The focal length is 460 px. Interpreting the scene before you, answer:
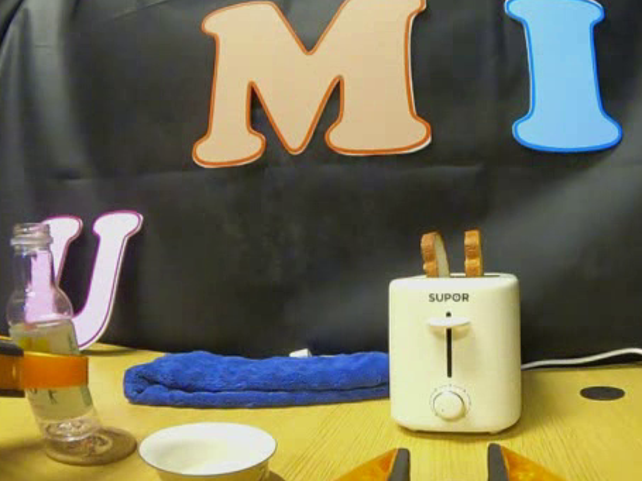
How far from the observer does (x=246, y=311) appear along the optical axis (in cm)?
77.8

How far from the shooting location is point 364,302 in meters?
0.718

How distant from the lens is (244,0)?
0.764 metres

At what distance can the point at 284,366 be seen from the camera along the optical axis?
577mm

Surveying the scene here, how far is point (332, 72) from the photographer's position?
695 millimetres

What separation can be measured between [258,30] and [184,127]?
0.233 metres

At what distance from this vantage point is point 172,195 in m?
0.790

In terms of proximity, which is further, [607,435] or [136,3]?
[136,3]

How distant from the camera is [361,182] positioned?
0.693 m

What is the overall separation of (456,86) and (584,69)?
20.7 cm

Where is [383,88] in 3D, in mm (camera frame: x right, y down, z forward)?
(86, -272, 673)

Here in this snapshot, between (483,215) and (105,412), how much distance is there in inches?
24.04

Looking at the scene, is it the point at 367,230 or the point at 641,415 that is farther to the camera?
the point at 367,230

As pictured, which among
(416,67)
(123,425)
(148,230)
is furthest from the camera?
(148,230)

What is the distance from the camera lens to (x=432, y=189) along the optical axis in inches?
26.01

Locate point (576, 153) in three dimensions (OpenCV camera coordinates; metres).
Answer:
(0.366, -0.153, 0.575)

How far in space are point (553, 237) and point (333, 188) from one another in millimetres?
346

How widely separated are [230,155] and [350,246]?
0.267 meters

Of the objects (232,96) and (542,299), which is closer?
(542,299)

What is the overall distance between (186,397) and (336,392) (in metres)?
0.187

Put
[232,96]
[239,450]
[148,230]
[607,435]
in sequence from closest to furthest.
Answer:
1. [239,450]
2. [607,435]
3. [232,96]
4. [148,230]

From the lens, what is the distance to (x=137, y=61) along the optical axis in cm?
82.8

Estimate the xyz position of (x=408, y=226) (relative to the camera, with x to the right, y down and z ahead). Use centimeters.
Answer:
(13.3, -2.5, 68.1)
